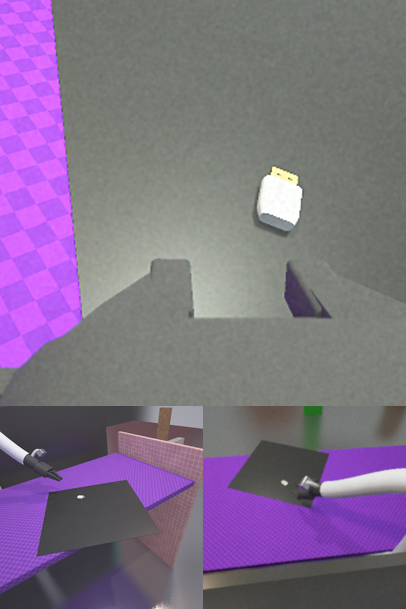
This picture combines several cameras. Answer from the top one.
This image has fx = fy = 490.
The distance from the camera to the plug at [279, 200] is 238 mm.
The point at [4, 155] appears at a camera distance of 214 mm.
From the point at [258, 184] to the plug at [279, 200] it is 19 mm.
In camera coordinates, the point at [19, 115] has a depth of 231 mm.
Behind the point at [18, 263], at a greater camera distance, sits the point at [103, 133], by 55 mm.
For the point at [258, 184] versus the point at [247, 64], closer to the camera is the point at [258, 184].
